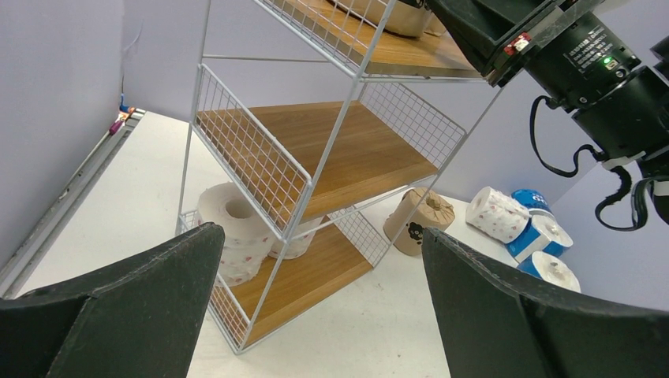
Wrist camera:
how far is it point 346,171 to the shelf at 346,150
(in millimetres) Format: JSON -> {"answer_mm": 47}
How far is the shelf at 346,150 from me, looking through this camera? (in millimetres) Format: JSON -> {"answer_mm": 451}
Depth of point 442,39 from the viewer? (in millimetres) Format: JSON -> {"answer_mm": 379}
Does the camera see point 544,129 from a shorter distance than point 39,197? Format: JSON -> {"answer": false}
